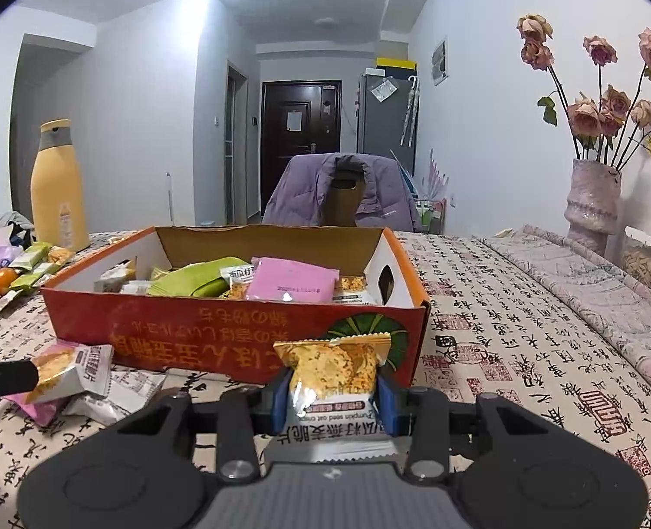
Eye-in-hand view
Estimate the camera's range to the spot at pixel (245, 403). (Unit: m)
0.08

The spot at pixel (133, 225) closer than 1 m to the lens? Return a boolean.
false

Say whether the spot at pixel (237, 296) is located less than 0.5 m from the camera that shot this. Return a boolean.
true

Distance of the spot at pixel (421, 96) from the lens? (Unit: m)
2.61

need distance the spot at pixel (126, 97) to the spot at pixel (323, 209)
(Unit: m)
2.62

